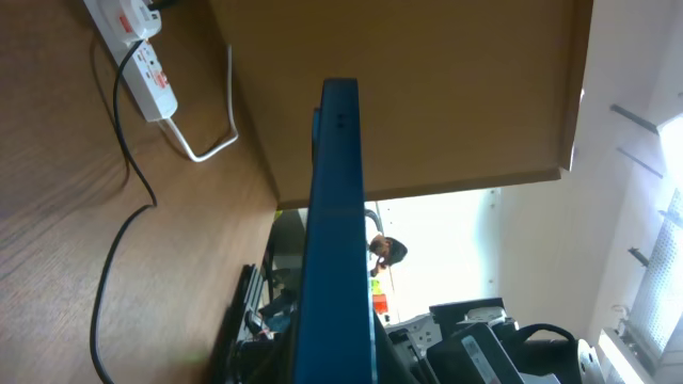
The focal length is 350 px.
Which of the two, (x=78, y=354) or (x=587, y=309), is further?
(x=587, y=309)

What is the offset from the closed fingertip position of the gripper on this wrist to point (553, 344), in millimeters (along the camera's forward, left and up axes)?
(155, -155, -77)

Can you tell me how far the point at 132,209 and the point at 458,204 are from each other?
285.9 centimetres

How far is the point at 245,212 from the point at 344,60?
0.414 m

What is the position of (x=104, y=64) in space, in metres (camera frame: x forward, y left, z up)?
(0.410, 0.285, 0.153)

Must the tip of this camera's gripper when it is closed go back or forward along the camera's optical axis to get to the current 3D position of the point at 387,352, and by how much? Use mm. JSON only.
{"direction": "back", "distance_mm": 24}

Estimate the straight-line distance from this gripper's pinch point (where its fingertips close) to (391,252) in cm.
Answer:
268.4

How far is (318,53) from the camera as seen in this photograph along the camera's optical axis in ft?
2.620

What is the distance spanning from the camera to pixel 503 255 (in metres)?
3.217

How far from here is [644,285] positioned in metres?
2.796

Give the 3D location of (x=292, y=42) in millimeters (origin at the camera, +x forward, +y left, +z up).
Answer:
(788, 112, 343)

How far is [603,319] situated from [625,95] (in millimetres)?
2156

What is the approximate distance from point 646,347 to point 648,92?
6.777ft

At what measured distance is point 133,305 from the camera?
393 mm

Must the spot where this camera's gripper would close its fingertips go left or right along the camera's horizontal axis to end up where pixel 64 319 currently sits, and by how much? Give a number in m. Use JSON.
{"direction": "left", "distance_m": 0.250}

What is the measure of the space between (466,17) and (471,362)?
0.753m

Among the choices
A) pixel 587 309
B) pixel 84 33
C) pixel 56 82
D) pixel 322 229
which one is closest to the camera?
pixel 322 229

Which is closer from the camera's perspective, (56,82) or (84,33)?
(56,82)

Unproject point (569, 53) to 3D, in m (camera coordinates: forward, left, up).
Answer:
(0.767, -0.508, 0.310)

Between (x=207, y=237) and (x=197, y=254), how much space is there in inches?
1.74

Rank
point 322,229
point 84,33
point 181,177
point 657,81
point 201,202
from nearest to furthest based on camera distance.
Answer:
1. point 322,229
2. point 84,33
3. point 181,177
4. point 201,202
5. point 657,81

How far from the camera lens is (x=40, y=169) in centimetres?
31.1

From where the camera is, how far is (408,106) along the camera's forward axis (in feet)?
2.797

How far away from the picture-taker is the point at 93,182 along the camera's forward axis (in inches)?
14.42

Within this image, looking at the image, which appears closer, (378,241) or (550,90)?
(550,90)

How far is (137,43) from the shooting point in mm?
433

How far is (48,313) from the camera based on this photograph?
296mm
